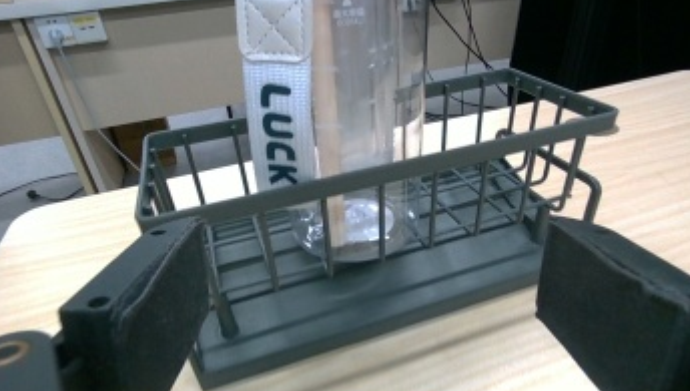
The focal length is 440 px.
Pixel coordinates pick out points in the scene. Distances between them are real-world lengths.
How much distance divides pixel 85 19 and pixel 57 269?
1229 millimetres

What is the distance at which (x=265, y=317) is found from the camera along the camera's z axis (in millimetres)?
244

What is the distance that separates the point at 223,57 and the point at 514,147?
1.36m

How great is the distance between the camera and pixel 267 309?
0.25 meters

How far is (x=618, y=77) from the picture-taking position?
1370mm

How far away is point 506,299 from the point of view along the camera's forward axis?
10.51 inches

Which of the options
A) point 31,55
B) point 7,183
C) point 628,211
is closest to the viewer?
point 628,211

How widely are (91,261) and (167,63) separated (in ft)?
3.99

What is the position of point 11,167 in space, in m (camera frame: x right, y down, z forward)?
(-1.504, -0.126, 1.930)

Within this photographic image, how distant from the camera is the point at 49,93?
1.32m

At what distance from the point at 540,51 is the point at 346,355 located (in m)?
1.47

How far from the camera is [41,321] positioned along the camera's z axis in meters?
0.26

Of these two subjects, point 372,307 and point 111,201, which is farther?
point 111,201

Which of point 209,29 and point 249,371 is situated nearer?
point 249,371

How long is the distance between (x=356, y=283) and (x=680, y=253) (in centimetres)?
21.7

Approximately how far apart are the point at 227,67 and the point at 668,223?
1.34 metres

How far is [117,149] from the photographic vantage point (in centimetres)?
157.7

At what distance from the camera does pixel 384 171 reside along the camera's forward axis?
191 mm

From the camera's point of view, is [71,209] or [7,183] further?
[7,183]

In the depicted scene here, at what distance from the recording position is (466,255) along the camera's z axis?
281mm

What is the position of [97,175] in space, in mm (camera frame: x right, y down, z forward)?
(-854, -69, 1485)

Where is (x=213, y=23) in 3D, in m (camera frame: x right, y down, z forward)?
(-0.406, -0.532, 1.353)

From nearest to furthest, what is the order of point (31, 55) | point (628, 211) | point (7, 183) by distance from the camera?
1. point (628, 211)
2. point (31, 55)
3. point (7, 183)
